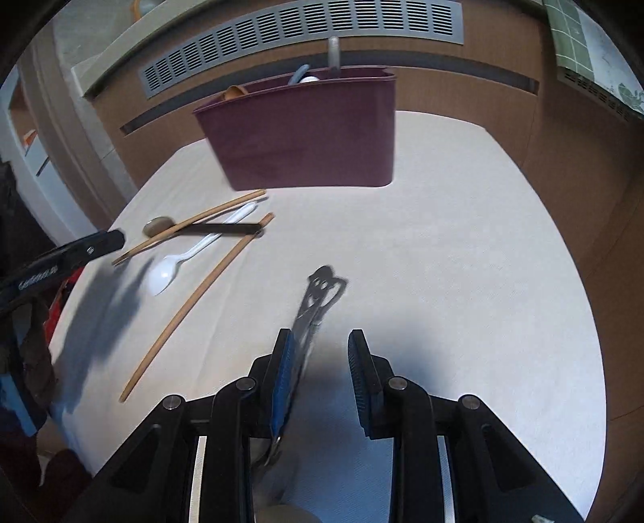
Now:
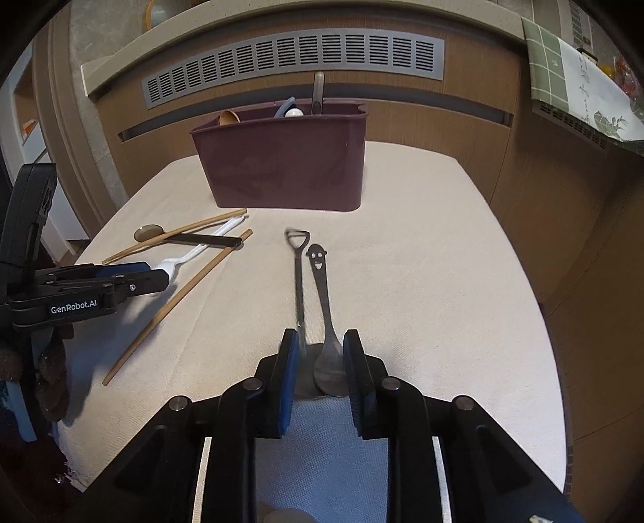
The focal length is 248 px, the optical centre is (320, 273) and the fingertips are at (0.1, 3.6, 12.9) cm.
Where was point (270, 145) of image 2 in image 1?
[286, 116]
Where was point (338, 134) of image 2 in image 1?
[363, 100]
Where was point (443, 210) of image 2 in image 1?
[482, 183]
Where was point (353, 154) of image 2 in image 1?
[382, 121]
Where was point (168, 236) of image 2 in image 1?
[178, 228]
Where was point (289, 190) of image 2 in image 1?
[311, 166]
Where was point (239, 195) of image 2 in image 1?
[255, 176]
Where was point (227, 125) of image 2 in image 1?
[233, 99]
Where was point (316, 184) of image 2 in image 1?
[342, 158]
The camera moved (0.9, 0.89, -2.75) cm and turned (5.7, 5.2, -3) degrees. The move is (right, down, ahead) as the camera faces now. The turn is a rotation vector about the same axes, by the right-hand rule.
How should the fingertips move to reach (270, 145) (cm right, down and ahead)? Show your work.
Same point in image 1: (286, 116)
Lens distortion: too large to triangulate
Depth: about 21.0 cm
Right of the camera: about -4.8 cm
Down from the camera: about -12.2 cm
Offset = (right, down, depth) - fingertips = (-4.8, -12.2, 21.0) - (0.1, 3.6, 12.9) = (-4.9, -15.8, 8.1) cm
Is that point where the fingertips would close? no
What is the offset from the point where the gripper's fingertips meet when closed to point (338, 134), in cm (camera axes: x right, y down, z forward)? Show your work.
Same point in image 1: (363, 100)
Lens distortion: too large to triangulate
Depth: about 19.3 cm
Right of the camera: about 1.6 cm
Down from the camera: about -12.1 cm
Offset = (right, down, depth) - fingertips = (1.6, -12.1, 19.3) - (0.1, 3.6, 12.9) = (1.5, -15.7, 6.4) cm
Is that point where the fingertips would close? no
